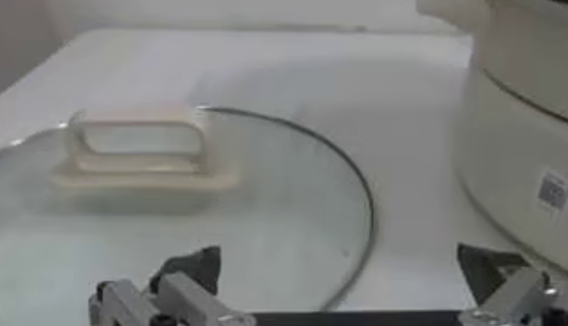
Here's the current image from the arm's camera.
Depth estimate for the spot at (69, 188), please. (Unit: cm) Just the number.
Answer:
36.1
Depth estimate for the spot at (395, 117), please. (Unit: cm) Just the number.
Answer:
49.8
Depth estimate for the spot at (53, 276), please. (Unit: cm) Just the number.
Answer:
33.4
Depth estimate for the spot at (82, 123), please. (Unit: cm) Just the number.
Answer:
34.9
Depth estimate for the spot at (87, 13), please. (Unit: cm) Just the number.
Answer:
72.3
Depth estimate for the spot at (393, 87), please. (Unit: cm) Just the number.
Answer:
55.6
